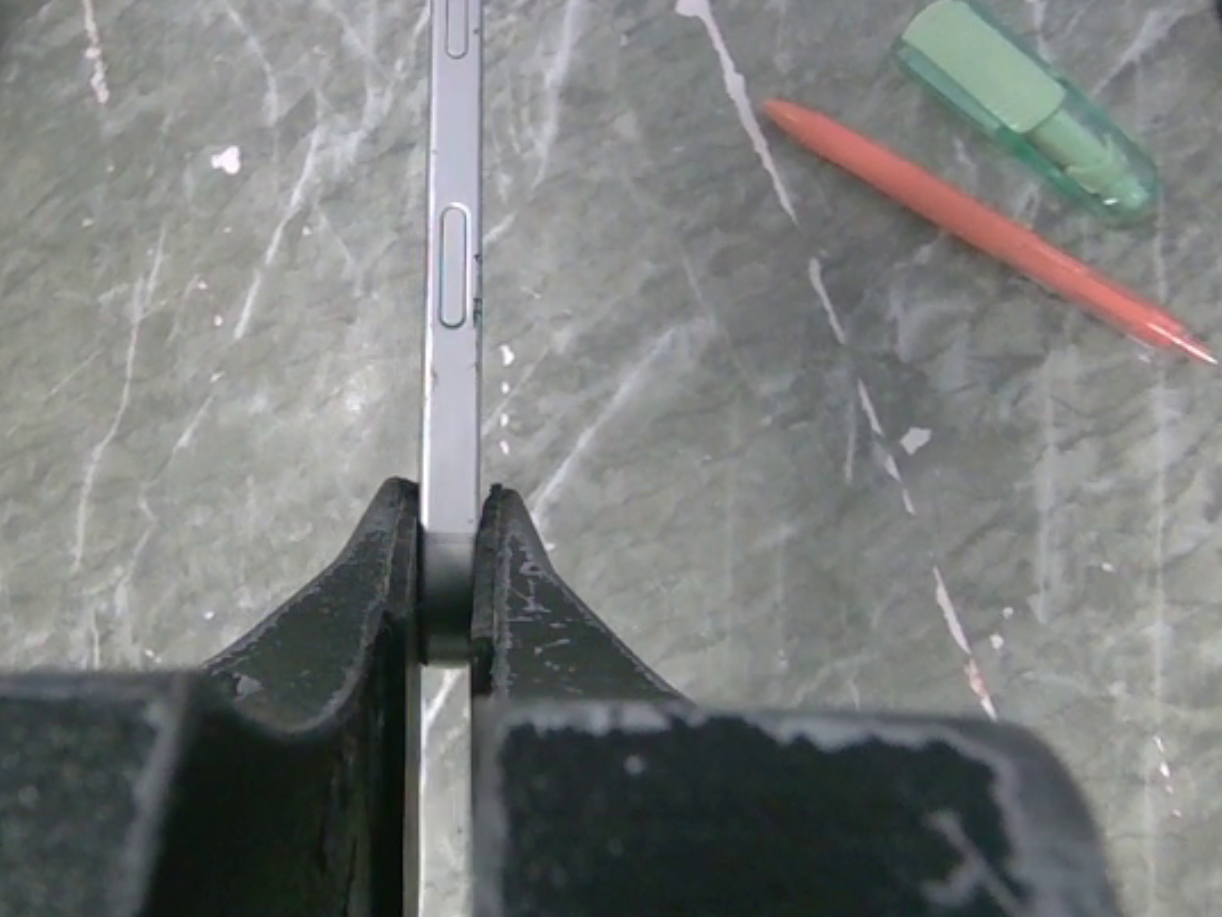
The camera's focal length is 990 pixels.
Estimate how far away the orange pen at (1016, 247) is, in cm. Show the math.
Actual size ≈ 14.5 cm
Endpoints: (767, 102), (1216, 363)
Size in the image = √((1216 - 767)² + (363 - 102)²) = 519 px
Distance from the camera = focal length × actual size / size in the image = 990 × 14.5 / 519 = 27.7 cm
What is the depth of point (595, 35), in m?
0.34
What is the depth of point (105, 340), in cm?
37.1
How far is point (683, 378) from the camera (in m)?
0.31
